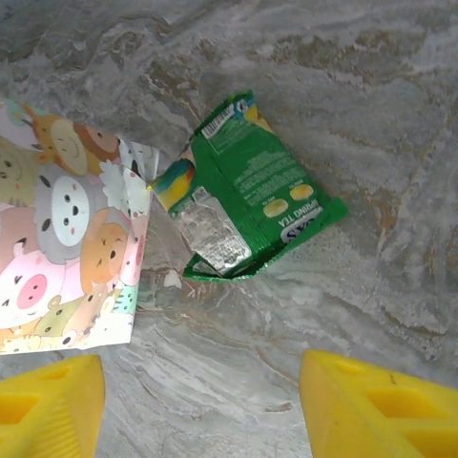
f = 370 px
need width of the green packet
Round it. ~11 centimeters
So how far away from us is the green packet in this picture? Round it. ~28 centimeters
